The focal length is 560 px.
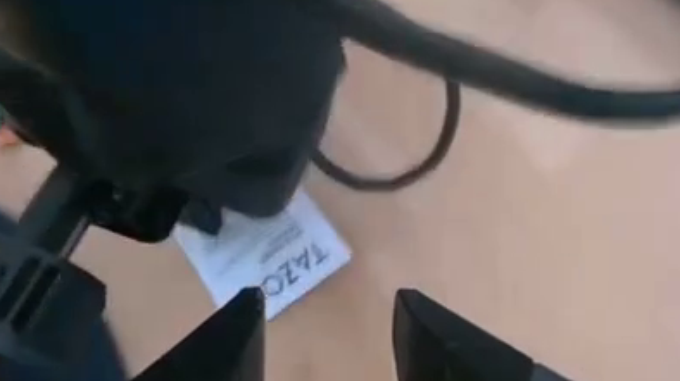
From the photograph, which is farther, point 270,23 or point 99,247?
point 99,247

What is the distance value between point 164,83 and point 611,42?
0.835 ft

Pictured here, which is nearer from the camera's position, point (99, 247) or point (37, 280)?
point (37, 280)

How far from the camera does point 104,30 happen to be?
0.079 m

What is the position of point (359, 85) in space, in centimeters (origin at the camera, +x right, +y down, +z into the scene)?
(0.9, -5.4, 29.5)

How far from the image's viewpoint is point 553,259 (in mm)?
255

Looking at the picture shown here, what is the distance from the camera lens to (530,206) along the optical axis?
0.866ft

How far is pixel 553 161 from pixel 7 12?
0.243 m

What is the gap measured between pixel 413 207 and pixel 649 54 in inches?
5.15

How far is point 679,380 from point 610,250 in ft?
0.188

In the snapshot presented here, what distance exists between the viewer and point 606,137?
10.64 inches

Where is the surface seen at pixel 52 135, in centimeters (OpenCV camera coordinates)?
(-9.1, -1.8, 17.0)

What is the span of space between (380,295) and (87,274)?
0.133 m

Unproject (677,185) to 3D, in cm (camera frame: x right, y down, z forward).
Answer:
(14.6, -0.2, 26.0)

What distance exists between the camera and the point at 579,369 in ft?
0.783

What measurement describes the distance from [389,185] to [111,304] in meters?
0.152

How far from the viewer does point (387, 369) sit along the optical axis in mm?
247

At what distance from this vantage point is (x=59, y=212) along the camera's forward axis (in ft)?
0.606

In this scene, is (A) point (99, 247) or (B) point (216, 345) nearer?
(B) point (216, 345)

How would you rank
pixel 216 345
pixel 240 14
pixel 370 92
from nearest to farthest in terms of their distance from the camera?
pixel 216 345 → pixel 240 14 → pixel 370 92

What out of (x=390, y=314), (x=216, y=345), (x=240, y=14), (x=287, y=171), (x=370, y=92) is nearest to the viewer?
(x=216, y=345)

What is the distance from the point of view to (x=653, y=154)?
0.265 m

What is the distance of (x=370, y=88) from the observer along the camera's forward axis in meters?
0.294
